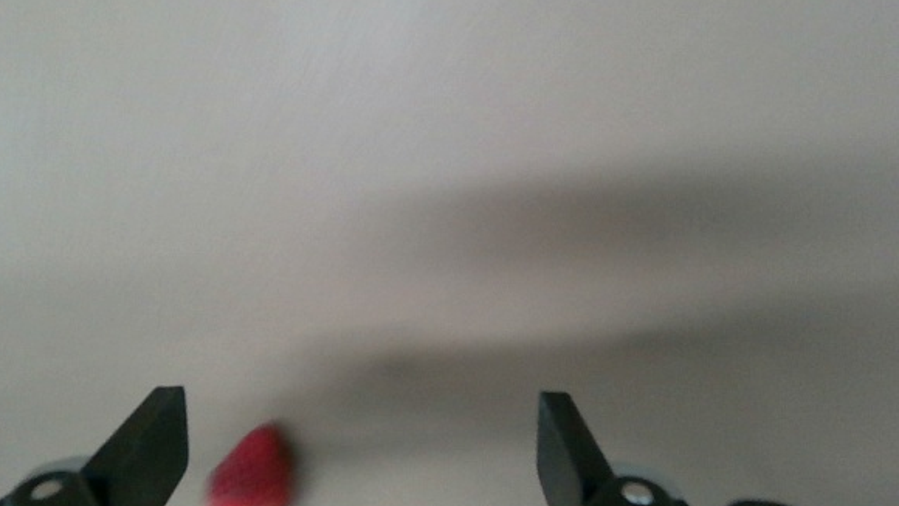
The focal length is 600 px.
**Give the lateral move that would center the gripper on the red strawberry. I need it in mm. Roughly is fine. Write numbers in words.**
forty-six millimetres left

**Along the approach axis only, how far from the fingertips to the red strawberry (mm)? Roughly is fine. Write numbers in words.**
fifty millimetres

